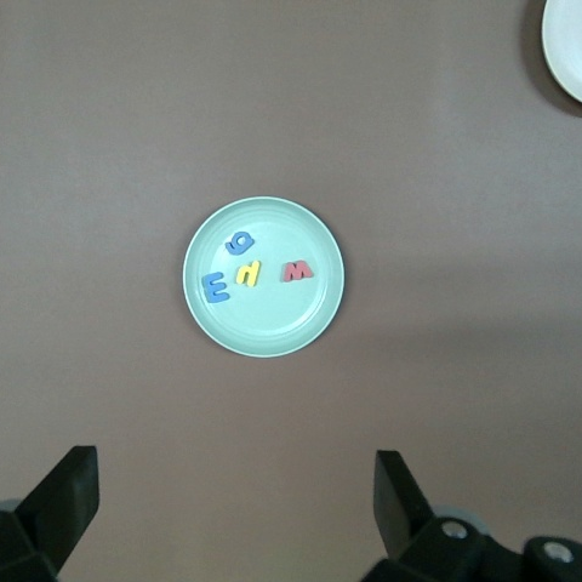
### I'm about to grab the round blue plate near (x=264, y=267). How wide is it? A rough figure will do. Tell me briefly.
200 mm or so.

### How far off is the round blue plate near (x=264, y=267) from whoever took this picture? A rough figure will do. Tell me briefly.
Roughly 604 mm from the viewpoint.

